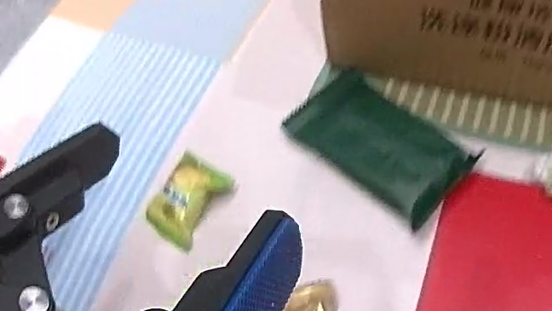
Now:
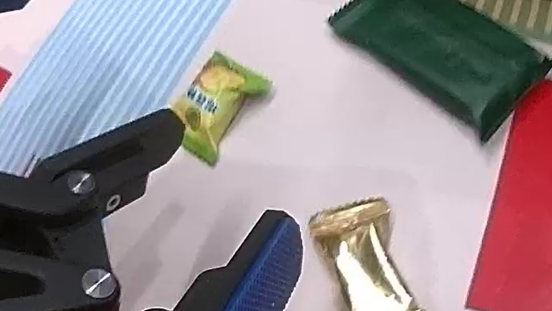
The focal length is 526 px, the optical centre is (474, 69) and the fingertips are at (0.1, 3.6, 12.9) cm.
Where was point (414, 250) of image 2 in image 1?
out of view
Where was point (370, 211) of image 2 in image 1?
[319, 292]
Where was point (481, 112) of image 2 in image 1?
[412, 206]
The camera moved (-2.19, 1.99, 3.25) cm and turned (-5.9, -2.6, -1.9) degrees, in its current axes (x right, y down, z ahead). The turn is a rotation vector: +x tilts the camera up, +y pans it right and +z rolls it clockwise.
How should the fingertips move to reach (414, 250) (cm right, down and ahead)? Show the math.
In image 1: out of view, so can't triangulate
Depth by eye ≈ 18.0 cm
Right of the camera ≈ -2.2 cm
Down from the camera ≈ 6.5 cm
Offset = (right, down, depth) - fingertips = (-2.2, 6.5, 18.0) - (0.1, 3.6, 12.9) = (-2.3, 2.9, 5.1) cm
Between the fingers? no
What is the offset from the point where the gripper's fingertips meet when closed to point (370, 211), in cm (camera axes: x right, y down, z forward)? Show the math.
In image 1: (319, 292)
Lens distortion: too large to triangulate
Depth by eye ≈ 17.8 cm
Right of the camera ≈ -3.6 cm
Down from the camera ≈ 5.0 cm
Offset = (right, down, depth) - fingertips = (-3.6, 5.0, 17.8) - (0.1, 3.6, 12.9) = (-3.7, 1.4, 4.9) cm
Between the fingers? no
